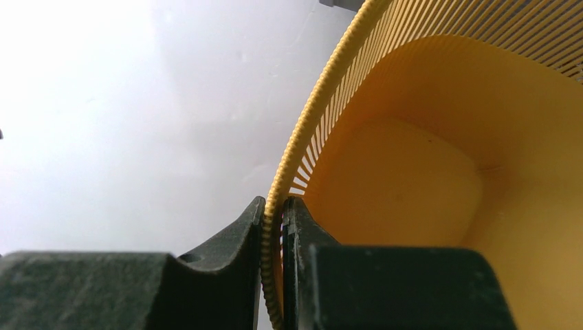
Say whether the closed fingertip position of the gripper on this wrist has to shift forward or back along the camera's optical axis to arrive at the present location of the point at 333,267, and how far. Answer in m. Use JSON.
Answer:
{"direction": "back", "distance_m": 0.117}

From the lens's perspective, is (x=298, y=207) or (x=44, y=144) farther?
(x=44, y=144)

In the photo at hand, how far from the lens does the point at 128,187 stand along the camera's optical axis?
1.995 ft

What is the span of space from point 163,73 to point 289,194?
54.2cm

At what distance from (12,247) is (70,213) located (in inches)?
6.00

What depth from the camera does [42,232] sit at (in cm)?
62.7

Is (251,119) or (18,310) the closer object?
(18,310)

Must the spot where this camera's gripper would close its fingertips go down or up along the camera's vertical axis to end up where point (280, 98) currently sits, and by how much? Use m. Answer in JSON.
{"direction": "up", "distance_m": 0.151}

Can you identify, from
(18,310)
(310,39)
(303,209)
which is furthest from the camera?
(310,39)

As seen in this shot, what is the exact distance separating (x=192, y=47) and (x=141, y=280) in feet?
2.024

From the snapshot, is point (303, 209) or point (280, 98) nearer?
point (303, 209)

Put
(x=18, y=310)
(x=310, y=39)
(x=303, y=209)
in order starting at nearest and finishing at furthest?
(x=18, y=310), (x=303, y=209), (x=310, y=39)

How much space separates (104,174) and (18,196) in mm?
196

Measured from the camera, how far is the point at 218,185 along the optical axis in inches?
23.67

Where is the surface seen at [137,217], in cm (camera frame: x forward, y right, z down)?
(61.6, -32.1, 10.3)

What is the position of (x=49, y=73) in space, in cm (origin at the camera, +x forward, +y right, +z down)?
(58.3, -48.1, -18.6)

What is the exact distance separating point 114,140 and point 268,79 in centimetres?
33.3

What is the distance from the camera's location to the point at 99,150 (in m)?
0.599

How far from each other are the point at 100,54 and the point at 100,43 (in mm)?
21

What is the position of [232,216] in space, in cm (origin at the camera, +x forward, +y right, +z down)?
(60.7, -12.0, 9.8)

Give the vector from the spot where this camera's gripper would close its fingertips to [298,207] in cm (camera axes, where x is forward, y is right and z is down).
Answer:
(-2.8, 1.1, -0.1)

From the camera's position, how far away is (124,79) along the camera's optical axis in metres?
0.580

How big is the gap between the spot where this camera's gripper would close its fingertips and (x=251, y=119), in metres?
0.454

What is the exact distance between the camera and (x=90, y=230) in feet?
2.042

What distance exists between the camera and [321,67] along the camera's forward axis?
0.565 metres

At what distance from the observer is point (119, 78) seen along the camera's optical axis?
580mm

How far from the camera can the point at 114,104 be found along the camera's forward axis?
23.10 inches
